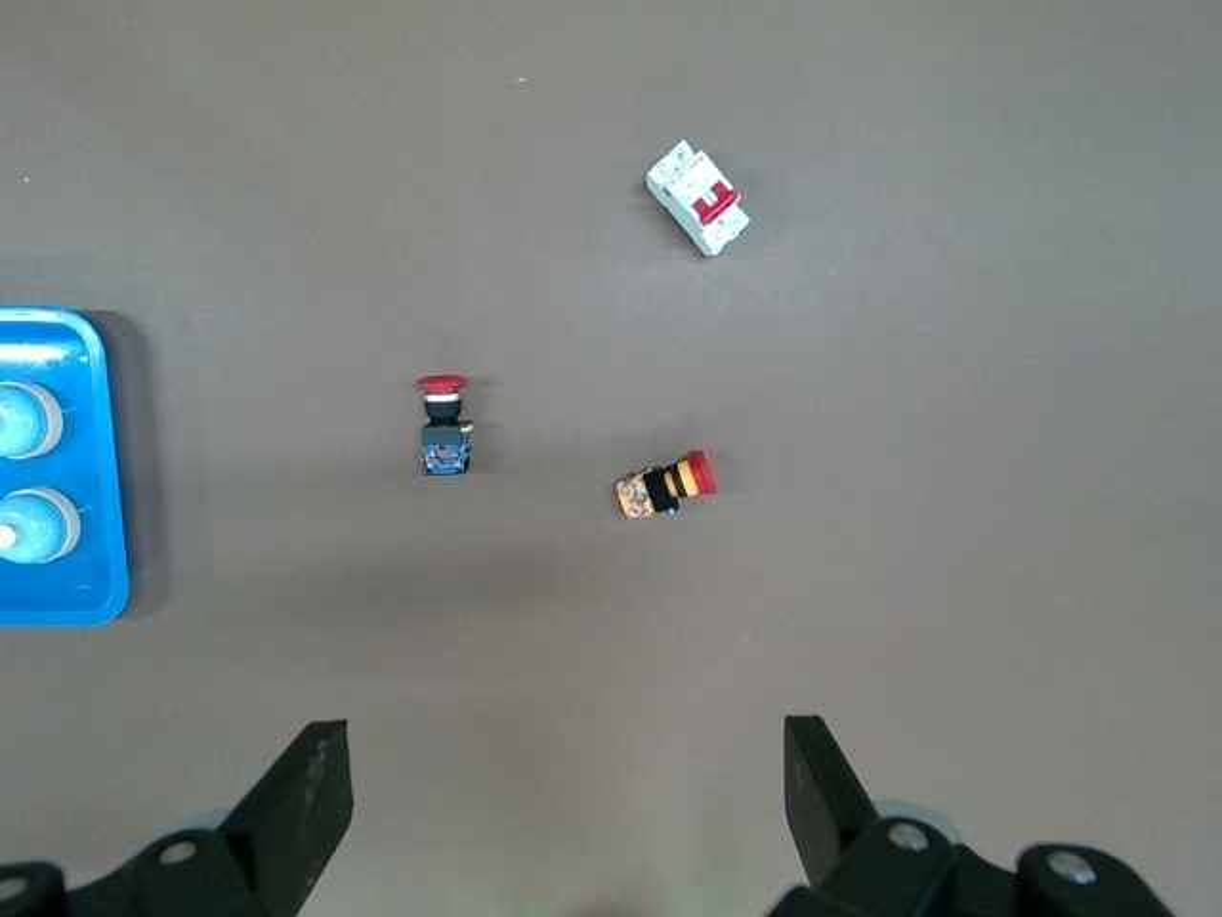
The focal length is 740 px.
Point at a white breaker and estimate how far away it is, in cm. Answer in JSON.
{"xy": [684, 180], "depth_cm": 52.3}
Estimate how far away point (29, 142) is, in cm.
58.2
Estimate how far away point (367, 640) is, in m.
0.65
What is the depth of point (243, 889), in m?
0.09
